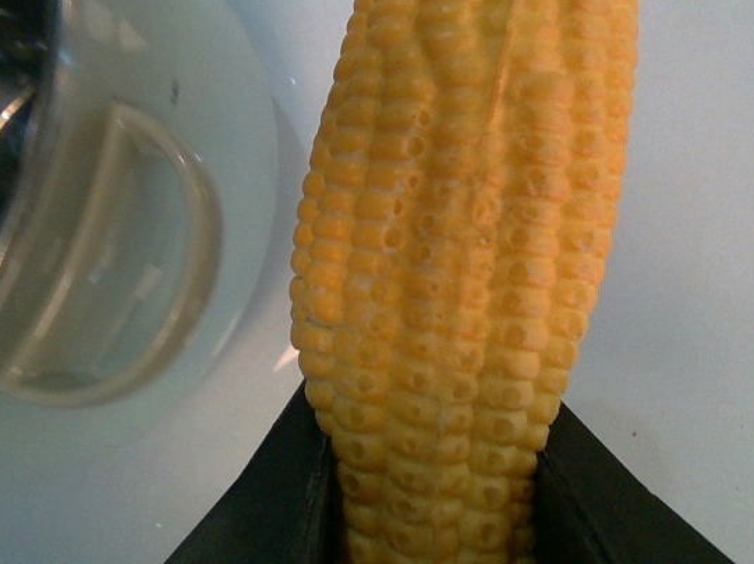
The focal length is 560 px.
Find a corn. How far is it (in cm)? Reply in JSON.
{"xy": [456, 222], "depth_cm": 6.8}
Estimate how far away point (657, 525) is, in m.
0.062
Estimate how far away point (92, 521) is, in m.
0.261
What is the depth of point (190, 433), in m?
0.259
